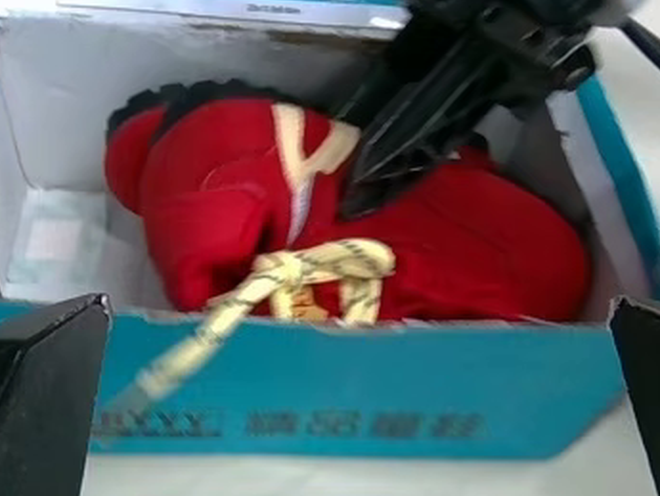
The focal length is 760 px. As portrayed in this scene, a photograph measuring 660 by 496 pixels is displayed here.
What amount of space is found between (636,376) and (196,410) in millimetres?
134

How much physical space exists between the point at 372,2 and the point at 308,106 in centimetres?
4.0

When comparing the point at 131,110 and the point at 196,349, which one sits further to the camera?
the point at 131,110

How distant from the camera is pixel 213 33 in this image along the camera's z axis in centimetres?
24.5

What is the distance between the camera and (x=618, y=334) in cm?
10.6

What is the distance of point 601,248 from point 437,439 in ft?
0.242

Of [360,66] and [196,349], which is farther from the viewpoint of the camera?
[360,66]

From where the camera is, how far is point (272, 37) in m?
0.246

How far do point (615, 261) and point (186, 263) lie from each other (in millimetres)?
120

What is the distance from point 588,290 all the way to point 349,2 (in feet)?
0.400

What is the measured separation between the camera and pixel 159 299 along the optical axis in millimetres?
256

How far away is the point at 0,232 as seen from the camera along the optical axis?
0.251m

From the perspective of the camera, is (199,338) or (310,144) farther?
(310,144)

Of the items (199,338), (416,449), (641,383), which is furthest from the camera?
(416,449)

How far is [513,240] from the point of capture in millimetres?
228

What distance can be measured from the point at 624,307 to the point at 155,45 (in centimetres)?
18.7

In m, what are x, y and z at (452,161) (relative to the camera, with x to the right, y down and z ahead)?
(0.039, -0.028, 0.247)

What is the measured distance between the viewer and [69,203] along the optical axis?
0.916 ft

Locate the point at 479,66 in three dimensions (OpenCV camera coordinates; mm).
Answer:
(41, -50, 212)

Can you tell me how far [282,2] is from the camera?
0.833 ft

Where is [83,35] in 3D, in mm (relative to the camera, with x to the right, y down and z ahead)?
(-79, -68, 242)

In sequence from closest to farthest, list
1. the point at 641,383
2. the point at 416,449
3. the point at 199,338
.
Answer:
the point at 641,383
the point at 199,338
the point at 416,449

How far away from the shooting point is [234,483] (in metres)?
0.226
